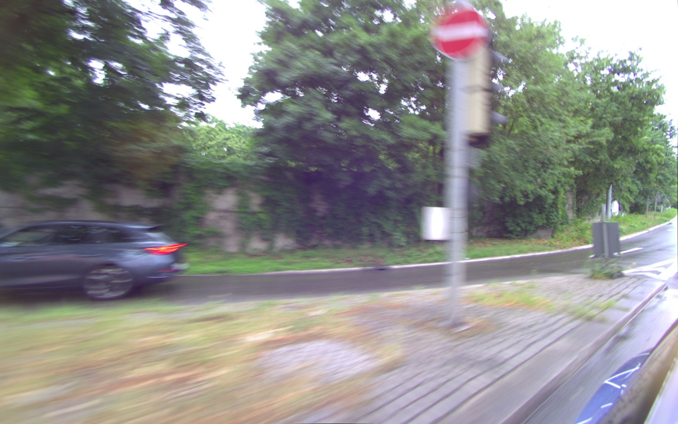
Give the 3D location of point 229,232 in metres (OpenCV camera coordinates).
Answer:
(-3.53, 0.78, 11.73)

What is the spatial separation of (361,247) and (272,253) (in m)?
3.30

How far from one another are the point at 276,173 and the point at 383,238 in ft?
15.3

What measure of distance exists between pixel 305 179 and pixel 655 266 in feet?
35.8

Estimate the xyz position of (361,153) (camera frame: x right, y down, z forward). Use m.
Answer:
(0.82, -1.60, 10.67)

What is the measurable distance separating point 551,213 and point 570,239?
155 cm

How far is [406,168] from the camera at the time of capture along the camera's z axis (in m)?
12.5

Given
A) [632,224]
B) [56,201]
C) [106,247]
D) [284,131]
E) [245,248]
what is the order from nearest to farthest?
[106,247] < [284,131] < [245,248] < [56,201] < [632,224]

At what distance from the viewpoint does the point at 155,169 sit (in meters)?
11.8

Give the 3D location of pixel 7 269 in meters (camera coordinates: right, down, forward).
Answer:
(-5.70, 1.02, 6.12)

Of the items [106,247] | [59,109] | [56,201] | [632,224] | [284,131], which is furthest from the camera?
[632,224]

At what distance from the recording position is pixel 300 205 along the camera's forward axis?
12.7 meters

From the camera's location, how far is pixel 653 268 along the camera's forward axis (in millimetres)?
9105

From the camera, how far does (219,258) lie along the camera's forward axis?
35.6 feet

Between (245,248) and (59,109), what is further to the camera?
(59,109)

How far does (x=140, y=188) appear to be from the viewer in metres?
13.2

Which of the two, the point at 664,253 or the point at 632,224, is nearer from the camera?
the point at 664,253

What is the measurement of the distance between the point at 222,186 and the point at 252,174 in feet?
3.46

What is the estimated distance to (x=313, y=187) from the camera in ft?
45.2

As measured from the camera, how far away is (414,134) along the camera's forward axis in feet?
33.2

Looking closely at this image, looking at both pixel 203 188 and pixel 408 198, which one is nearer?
pixel 203 188

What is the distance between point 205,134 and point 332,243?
142 feet

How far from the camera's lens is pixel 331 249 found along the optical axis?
12.5 m
